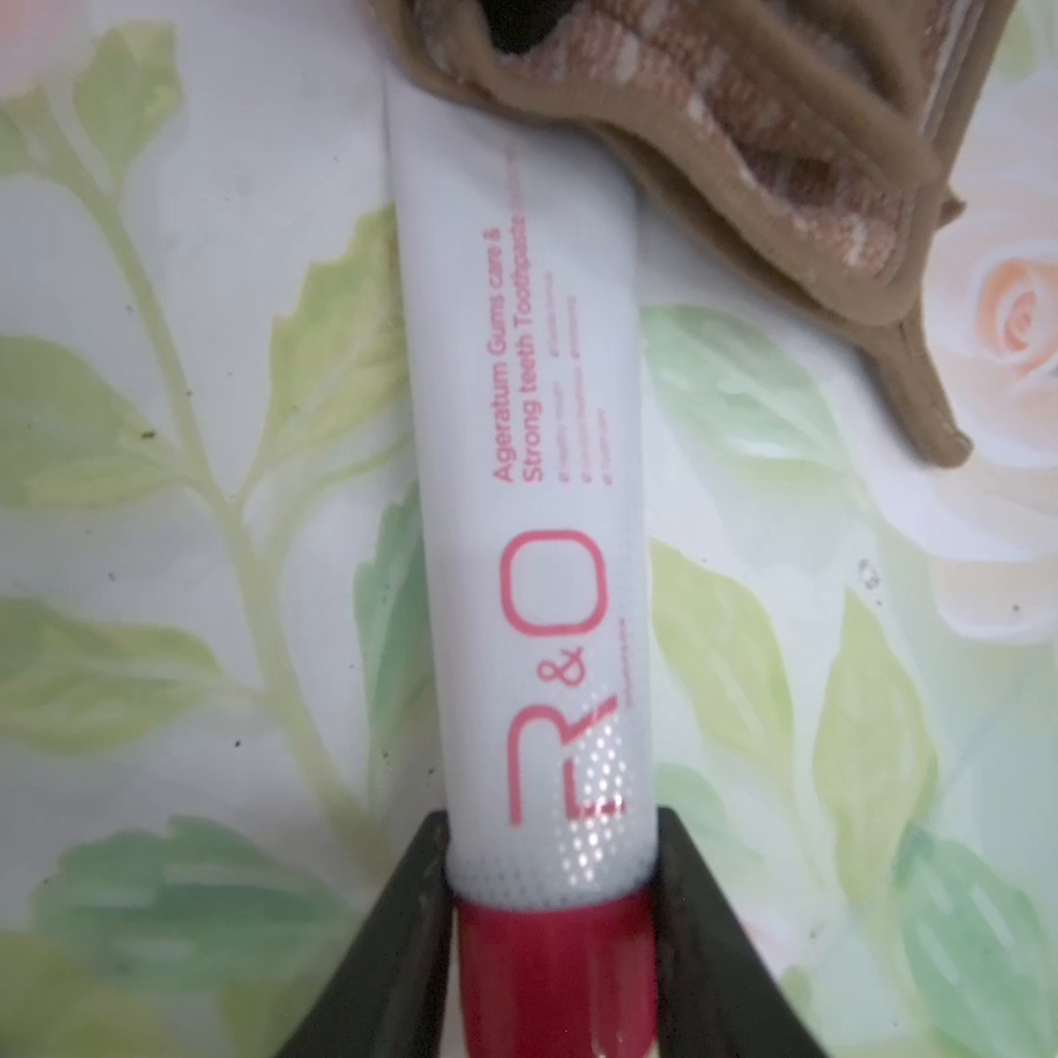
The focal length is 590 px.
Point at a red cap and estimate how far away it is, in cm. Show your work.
Position in the image: (559, 972)
Edge pixels: (460, 984), (655, 972)
Size in pixels = √((655 - 460)² + (984 - 972)²) = 195 px
Real size ≈ 2.7 cm
Depth = focal length · real size / size in pixels = 590 · 2.7 / 195 = 8.2 cm
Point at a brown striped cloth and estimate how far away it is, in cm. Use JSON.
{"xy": [782, 115], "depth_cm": 9.5}
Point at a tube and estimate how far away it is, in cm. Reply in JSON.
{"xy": [517, 204], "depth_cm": 9.9}
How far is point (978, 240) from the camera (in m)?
0.13
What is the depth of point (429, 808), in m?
0.10
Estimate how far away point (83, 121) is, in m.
0.10
